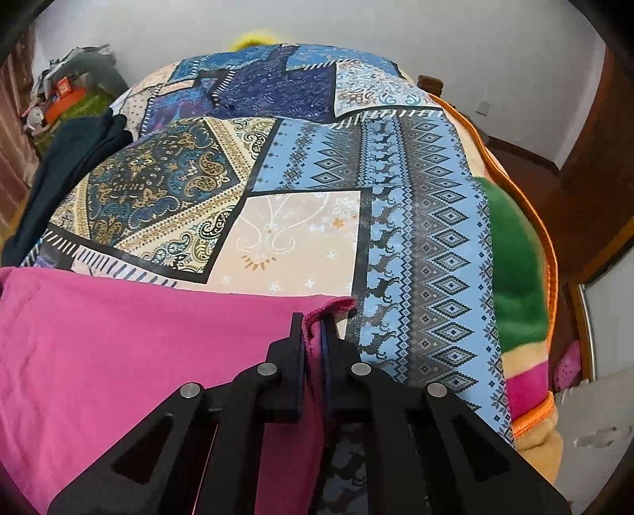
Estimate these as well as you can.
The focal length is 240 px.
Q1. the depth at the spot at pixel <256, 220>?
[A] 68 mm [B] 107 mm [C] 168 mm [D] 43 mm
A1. [C]

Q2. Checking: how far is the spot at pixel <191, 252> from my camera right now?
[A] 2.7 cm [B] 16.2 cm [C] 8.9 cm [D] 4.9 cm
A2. [B]

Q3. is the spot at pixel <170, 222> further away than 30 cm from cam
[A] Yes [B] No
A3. [B]

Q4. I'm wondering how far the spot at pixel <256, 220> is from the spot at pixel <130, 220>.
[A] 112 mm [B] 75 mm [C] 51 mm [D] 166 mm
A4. [A]

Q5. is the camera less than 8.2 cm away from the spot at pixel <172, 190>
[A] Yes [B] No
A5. [B]

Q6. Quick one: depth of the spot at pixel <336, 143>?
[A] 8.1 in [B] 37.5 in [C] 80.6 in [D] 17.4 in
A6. [A]

